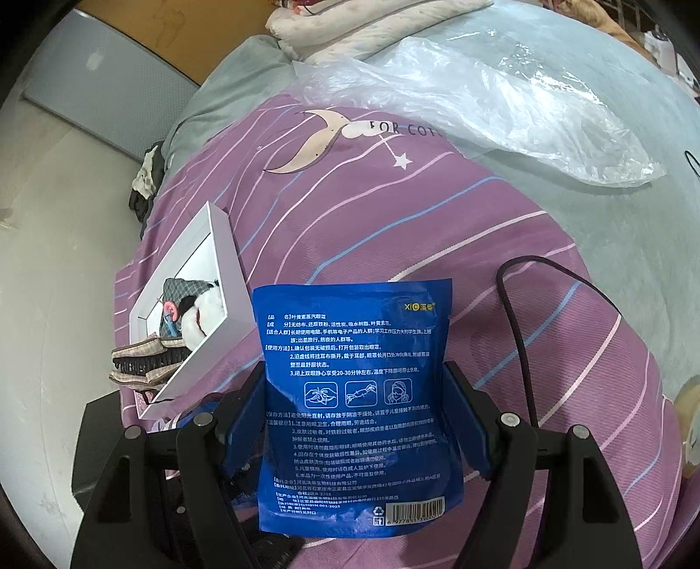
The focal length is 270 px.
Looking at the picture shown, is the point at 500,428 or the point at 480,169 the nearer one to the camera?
the point at 500,428

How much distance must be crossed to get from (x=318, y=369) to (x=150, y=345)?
0.254 metres

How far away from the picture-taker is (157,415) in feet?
0.903

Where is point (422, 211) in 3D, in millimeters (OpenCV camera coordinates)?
(49, -61, 186)

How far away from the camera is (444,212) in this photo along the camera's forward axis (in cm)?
18.3

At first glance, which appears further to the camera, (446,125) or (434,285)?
(446,125)

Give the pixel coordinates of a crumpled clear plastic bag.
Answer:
(502, 96)

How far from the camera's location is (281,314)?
115mm

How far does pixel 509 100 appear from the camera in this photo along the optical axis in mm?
218

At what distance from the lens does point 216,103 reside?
0.526 metres

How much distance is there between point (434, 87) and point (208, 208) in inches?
13.02

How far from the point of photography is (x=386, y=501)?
0.309 ft

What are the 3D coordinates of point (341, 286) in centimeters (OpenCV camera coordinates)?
(-0.6, -0.3, 11.9)

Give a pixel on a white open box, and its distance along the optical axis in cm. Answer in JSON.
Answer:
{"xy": [228, 262], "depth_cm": 26.0}

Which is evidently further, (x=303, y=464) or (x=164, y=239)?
(x=164, y=239)

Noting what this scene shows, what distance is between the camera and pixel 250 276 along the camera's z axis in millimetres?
264

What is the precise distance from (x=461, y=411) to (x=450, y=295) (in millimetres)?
55

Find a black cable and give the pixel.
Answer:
(512,317)

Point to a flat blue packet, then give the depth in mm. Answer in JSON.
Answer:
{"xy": [359, 342], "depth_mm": 112}

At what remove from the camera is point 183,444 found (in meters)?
0.059

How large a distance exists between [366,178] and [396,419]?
18.6cm

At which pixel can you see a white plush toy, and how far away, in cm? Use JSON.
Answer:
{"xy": [197, 315], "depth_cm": 23.2}
